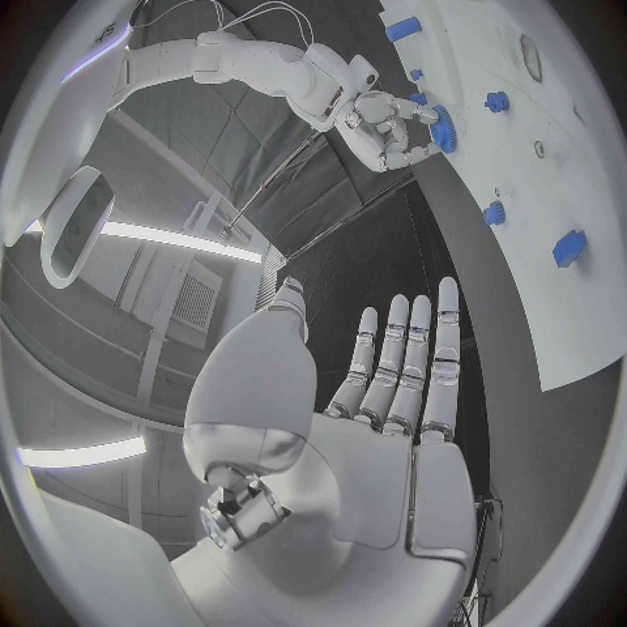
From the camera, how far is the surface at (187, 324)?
The depth of the surface at (187, 324) is 1844 mm.
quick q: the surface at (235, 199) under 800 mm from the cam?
No.
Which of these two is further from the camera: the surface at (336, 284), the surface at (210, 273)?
Looking at the surface at (336, 284) and the surface at (210, 273), the one further back is the surface at (210, 273).
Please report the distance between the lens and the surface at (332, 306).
Seen from the camera, the surface at (332, 306) lies at a depth of 997 mm.
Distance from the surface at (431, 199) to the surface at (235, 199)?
The straight-line distance between the surface at (235, 199) and the surface at (431, 199) is 1240 mm.
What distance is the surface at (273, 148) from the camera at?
The range from the camera to the surface at (273, 148) is 872 mm.
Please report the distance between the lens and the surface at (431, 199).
In camera coordinates, the surface at (431, 199) has a depth of 440 mm.
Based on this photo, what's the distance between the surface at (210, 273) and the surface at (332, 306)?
The Euclidean distance from the surface at (210, 273) to the surface at (332, 306) measures 1918 mm.
